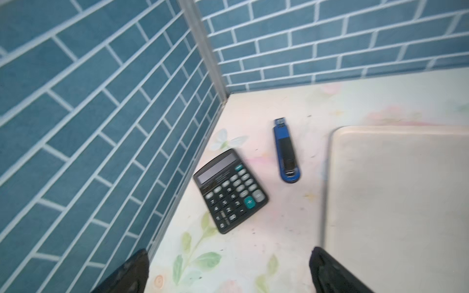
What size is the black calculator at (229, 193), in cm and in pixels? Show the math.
Physical span ≈ 14.7 cm
Edge pixels: (208, 162), (247, 218)
Span in pixels = √((247 − 208)² + (218 − 162)²) = 68 px
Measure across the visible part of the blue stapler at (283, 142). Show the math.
Physical span ≈ 14.8 cm
Edge pixels: (279, 118), (292, 183)
Span in pixels = √((292 − 279)² + (183 − 118)²) = 66 px
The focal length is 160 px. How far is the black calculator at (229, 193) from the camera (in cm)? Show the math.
Depth = focal length × physical span ÷ span in pixels = 160 × 14.7 ÷ 68 = 34.6 cm
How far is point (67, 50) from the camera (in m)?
0.261
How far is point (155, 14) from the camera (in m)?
0.389
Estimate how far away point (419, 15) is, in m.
0.345
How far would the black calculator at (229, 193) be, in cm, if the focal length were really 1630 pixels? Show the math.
Depth = focal length × physical span ÷ span in pixels = 1630 × 14.7 ÷ 68 = 352.4 cm
